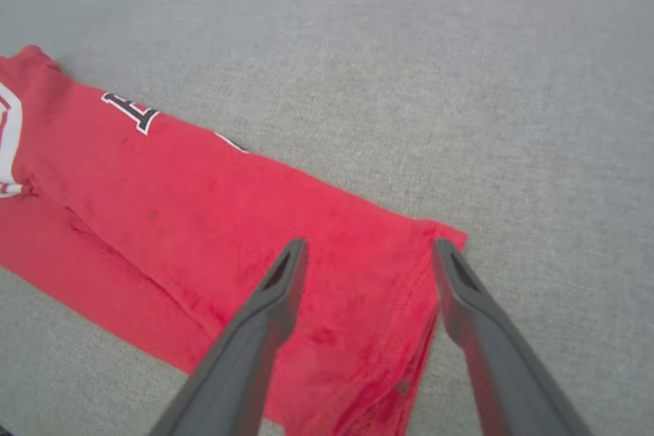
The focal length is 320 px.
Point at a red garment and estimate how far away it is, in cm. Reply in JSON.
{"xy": [123, 207], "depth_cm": 20.6}
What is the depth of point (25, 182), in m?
0.22
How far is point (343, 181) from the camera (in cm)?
20.0
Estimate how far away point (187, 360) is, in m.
0.17
